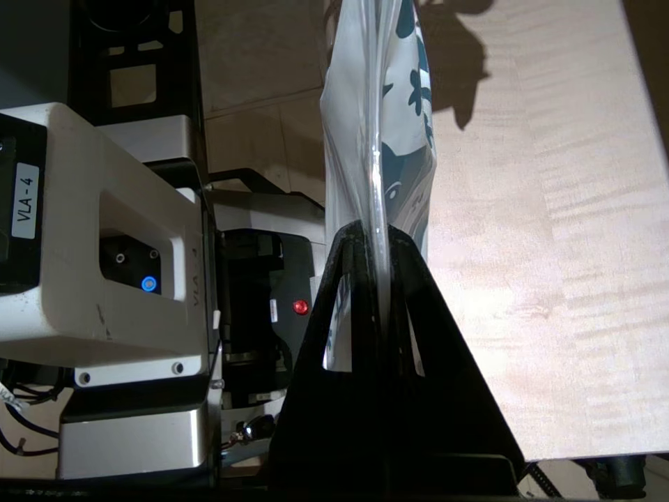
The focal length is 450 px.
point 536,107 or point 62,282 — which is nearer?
point 62,282

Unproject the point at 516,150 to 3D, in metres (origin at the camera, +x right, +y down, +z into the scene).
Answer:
(0.121, -0.066, 0.298)

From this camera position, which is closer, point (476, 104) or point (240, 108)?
point (476, 104)

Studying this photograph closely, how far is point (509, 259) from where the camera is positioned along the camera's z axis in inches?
11.16

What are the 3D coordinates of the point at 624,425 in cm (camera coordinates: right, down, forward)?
(16.5, 9.9, 25.4)

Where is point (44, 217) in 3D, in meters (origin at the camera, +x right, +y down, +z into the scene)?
(-0.152, -0.017, 0.236)

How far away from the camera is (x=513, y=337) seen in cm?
27.3

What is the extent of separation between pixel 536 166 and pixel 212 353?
34.9cm

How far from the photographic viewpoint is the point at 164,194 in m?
0.403

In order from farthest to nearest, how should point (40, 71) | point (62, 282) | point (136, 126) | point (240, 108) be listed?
point (240, 108) > point (40, 71) > point (136, 126) > point (62, 282)

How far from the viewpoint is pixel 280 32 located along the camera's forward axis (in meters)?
1.233

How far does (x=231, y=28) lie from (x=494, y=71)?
3.760 ft

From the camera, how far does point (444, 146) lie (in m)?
0.306

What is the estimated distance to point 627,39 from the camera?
304 millimetres

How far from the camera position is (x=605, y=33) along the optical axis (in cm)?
30.7

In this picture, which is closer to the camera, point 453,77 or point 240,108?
point 453,77

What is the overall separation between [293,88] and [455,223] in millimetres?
995

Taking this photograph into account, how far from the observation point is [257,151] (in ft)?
3.794

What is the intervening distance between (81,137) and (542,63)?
1.004 feet

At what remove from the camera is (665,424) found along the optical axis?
0.252 metres

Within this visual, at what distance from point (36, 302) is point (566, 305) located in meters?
0.294

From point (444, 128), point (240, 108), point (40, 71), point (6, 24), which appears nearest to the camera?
point (444, 128)

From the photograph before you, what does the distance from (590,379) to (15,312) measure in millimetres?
316
